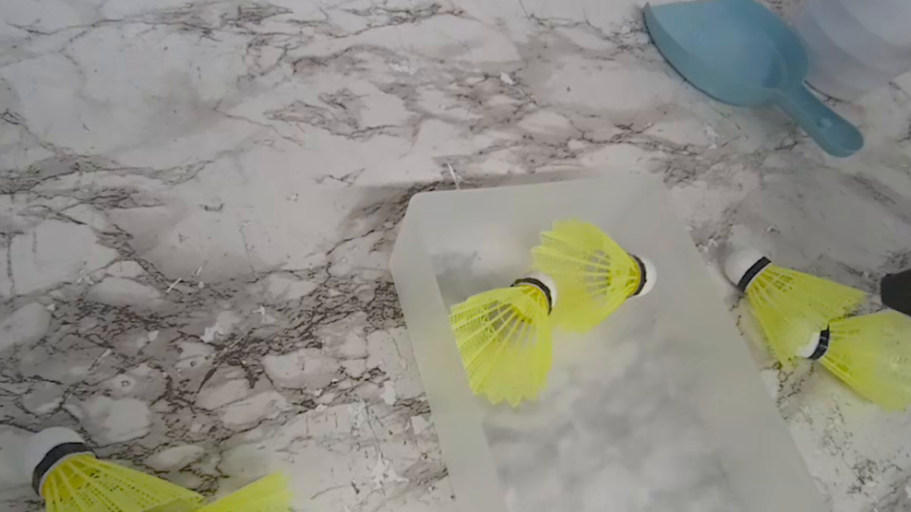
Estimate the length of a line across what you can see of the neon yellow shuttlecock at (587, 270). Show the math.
Real size ≈ 6.0 cm
Opposite edges: (556, 222), (614, 311)
Apparent size = √((614 - 556)² + (311 - 222)²) = 106 px
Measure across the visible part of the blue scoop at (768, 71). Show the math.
Real size ≈ 18.7 cm
Opposite edges: (664, 4), (858, 129)
Apparent size = √((858 - 664)² + (129 - 4)²) = 231 px
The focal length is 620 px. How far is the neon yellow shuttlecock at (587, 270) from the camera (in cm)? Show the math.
Distance = focal length · real size / apparent size = 620 · 6.0 / 106 = 35.1 cm
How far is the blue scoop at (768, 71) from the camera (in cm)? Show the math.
Distance = focal length · real size / apparent size = 620 · 18.7 / 231 = 50.2 cm
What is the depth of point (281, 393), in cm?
32.8
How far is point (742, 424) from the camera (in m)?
0.359
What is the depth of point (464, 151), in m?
0.435
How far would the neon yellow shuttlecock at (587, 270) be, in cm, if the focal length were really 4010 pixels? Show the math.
Distance = focal length · real size / apparent size = 4010 · 6.0 / 106 = 227.0 cm
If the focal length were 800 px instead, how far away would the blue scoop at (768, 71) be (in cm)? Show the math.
Distance = focal length · real size / apparent size = 800 · 18.7 / 231 = 64.8 cm
